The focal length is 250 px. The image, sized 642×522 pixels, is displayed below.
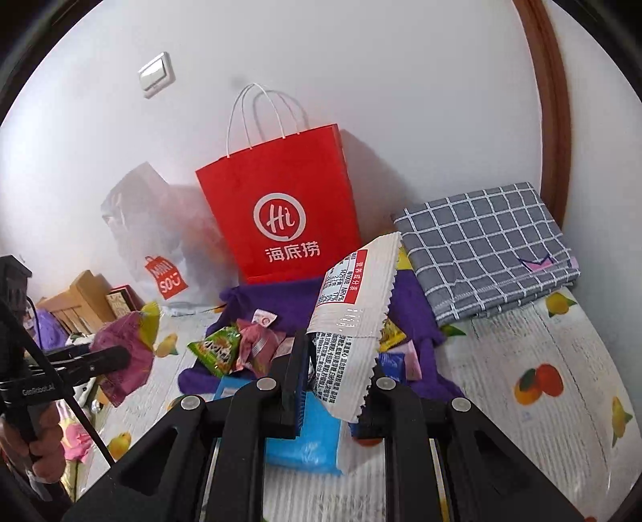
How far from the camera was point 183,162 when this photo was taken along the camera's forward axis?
1.399 ft

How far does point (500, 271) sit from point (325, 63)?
1.501ft

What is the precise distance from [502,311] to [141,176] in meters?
0.64

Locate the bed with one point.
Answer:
(541,401)

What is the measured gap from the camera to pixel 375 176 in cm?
43.7

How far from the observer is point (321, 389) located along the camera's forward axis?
78mm

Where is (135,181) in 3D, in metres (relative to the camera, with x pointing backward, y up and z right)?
(-0.312, 0.159, -0.328)

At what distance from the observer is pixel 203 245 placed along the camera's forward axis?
42.5 centimetres

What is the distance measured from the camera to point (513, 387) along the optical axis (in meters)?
0.21

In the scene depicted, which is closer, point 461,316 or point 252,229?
point 461,316

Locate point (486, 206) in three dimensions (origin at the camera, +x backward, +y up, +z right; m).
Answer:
(-0.389, 0.128, 0.307)

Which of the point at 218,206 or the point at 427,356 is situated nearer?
the point at 427,356

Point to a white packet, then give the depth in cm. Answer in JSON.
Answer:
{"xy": [352, 305], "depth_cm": 8.7}

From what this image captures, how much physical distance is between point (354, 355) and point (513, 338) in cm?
32.4

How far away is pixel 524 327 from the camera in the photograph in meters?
0.27

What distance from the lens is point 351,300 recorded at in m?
0.09

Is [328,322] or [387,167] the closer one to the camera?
[328,322]

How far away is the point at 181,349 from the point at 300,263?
0.29m

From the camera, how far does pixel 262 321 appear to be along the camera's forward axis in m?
0.39
